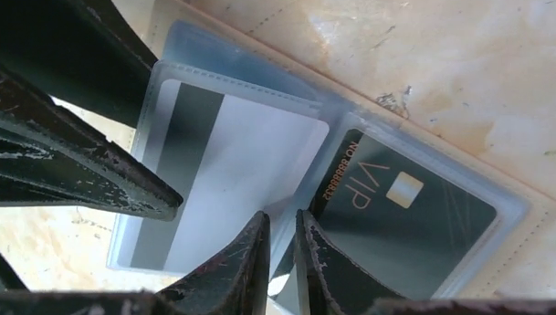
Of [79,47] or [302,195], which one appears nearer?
[79,47]

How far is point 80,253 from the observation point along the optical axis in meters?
0.23

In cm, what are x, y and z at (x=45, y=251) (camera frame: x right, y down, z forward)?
(-14.2, 5.7, 24.3)

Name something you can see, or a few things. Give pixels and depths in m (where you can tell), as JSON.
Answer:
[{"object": "dark VIP card", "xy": [408, 207], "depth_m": 0.130}, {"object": "clear leaf", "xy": [253, 99]}, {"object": "striped card", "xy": [207, 162], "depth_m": 0.130}]

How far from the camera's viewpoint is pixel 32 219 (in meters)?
0.24

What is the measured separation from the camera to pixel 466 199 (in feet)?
0.40

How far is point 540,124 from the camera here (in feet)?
0.39

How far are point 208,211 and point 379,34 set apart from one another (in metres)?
0.08

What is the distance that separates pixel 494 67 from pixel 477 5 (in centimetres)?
1.9

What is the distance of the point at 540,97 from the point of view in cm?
11.5

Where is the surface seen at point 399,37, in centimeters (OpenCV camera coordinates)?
(3.9, -3.8, 12.6)

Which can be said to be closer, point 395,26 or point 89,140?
point 89,140

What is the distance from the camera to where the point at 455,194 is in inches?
4.81

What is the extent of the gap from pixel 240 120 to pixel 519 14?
0.09 m

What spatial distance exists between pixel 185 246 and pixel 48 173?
0.06 meters

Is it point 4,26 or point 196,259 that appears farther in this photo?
point 196,259

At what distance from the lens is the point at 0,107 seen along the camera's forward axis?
8.1 centimetres

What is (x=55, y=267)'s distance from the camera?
0.24m
